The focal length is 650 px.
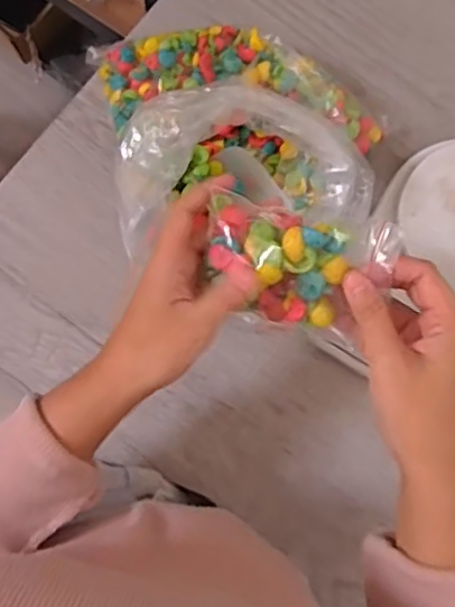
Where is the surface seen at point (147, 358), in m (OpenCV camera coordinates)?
(-0.044, 0.027, 0.359)

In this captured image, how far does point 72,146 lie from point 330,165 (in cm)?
21.4

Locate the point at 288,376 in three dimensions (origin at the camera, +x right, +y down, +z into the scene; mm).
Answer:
(46, 53, 518)

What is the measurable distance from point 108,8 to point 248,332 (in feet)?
1.778

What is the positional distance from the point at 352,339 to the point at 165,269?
0.113 metres

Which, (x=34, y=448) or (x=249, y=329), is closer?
(x=34, y=448)

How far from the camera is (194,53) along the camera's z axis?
0.488 metres

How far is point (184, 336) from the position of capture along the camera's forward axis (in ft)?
1.162

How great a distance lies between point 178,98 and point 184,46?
97mm

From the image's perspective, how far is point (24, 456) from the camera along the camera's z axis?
366mm

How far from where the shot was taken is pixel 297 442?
51.7 cm

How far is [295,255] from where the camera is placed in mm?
357

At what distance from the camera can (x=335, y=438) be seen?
517mm

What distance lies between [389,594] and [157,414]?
0.205m

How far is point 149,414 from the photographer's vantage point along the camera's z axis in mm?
506

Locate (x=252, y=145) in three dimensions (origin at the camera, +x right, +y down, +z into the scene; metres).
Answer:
(0.021, -0.133, 0.528)

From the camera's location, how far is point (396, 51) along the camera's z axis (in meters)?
0.550

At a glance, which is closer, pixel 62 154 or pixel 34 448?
pixel 34 448

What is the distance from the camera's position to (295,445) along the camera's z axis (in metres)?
0.517

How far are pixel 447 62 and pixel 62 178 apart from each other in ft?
1.150
